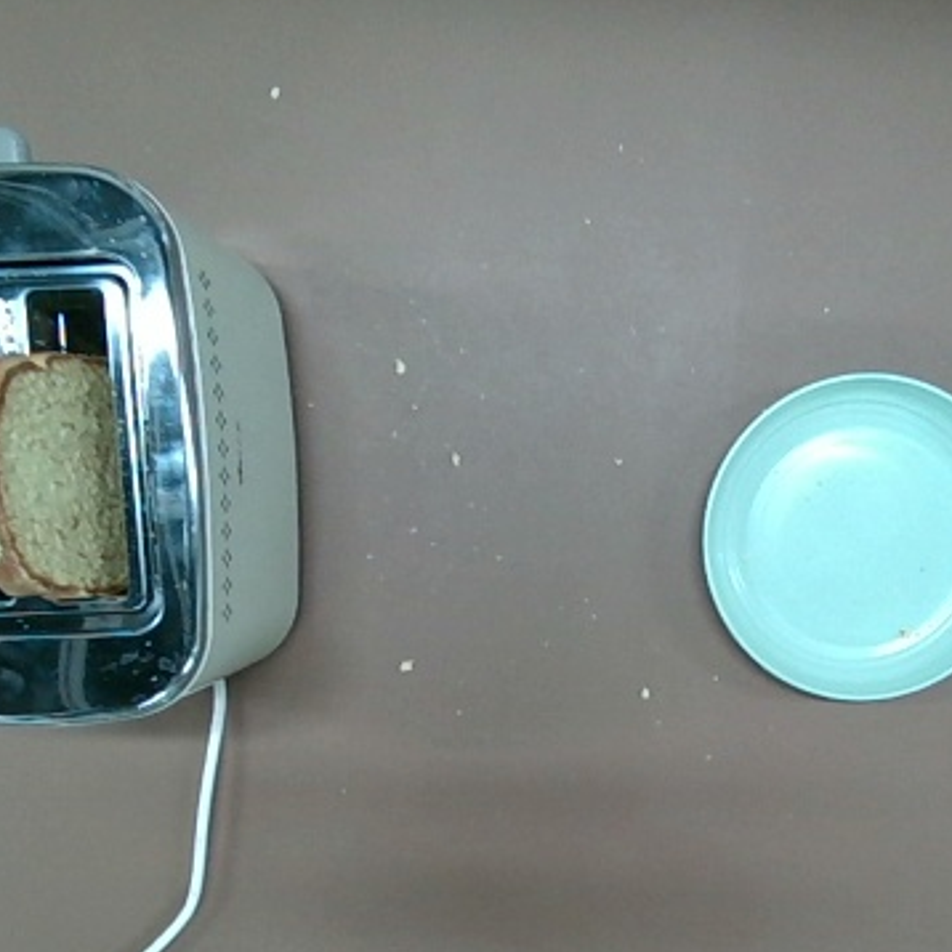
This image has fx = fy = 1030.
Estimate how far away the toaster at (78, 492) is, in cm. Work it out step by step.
True size ~ 24.6 cm
Endpoints: (46, 166), (101, 719)
Apparent size = sqrt((101 - 46)**2 + (719 - 166)**2) = 556 px
Distance from the camera = focal length * true size / apparent size = 1030 * 24.6 / 556 = 45.6 cm
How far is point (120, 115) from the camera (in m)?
0.614
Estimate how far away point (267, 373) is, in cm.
57.2
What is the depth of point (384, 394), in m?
0.634
